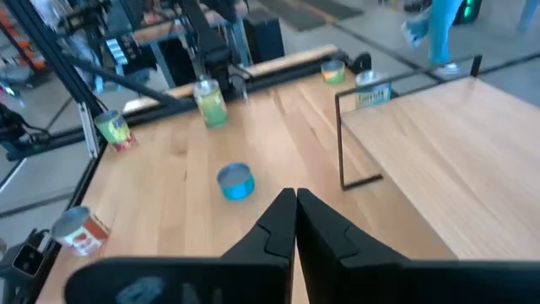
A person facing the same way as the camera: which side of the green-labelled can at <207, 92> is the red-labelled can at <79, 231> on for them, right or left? Left
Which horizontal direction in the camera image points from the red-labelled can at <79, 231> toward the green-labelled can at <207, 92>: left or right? Right
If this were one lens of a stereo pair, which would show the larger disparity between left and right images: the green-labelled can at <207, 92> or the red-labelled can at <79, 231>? The red-labelled can
